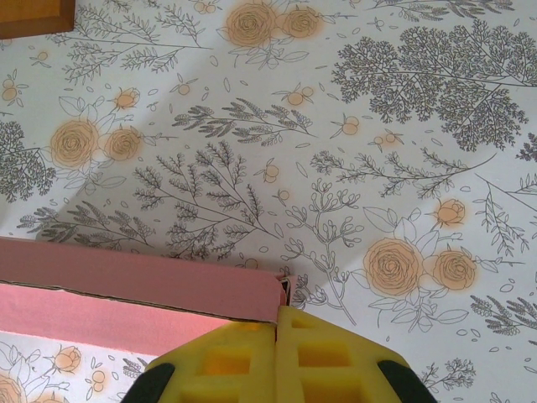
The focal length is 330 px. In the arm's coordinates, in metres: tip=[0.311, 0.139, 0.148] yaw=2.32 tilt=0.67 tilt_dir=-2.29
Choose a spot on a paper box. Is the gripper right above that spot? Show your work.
Paper box: pixel (143, 304)
Where the gripper would land: (290, 297)
Error right in the picture ≈ -0.034 m
Error up in the picture ≈ 0.007 m (measured parallel to the ground, though from here the point appears below the landing spot)
Picture right, in the arm's axes = (cos(yaw), sin(yaw)) = (cos(2.32), sin(2.32)) = (-0.681, 0.732)
Picture up, in the arm's axes = (-sin(yaw), cos(yaw)) = (-0.732, -0.681)
Move = error right * picture right + error up * picture up = -0.034 * (-0.681, 0.732) + 0.007 * (-0.732, -0.681) = (0.018, -0.030) m
Target = tip + move = (0.311, 0.139) + (0.018, -0.030) = (0.329, 0.109) m
Length of the move = sqrt(0.018^2 + (-0.030)^2) = 0.035 m
Lined up (within 0.02 m)? 0.035 >= 0.02, so no
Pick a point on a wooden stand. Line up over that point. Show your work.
Wooden stand: pixel (23, 17)
Where the gripper would land: (290, 297)
Error right in the picture ≈ -0.211 m
Error up in the picture ≈ 0.226 m
Picture right, in the arm's axes = (cos(yaw), sin(yaw)) = (cos(2.32), sin(2.32)) = (-0.681, 0.732)
Picture up, in the arm's axes = (-sin(yaw), cos(yaw)) = (-0.732, -0.681)
Move = error right * picture right + error up * picture up = -0.211 * (-0.681, 0.732) + 0.226 * (-0.732, -0.681) = (-0.022, -0.308) m
Target = tip + move = (0.311, 0.139) + (-0.022, -0.308) = (0.289, -0.169) m
Length of the move = sqrt((-0.022)^2 + (-0.308)^2) = 0.309 m
Lined up to begin with (within 0.02 m)? 0.309 >= 0.02, so no
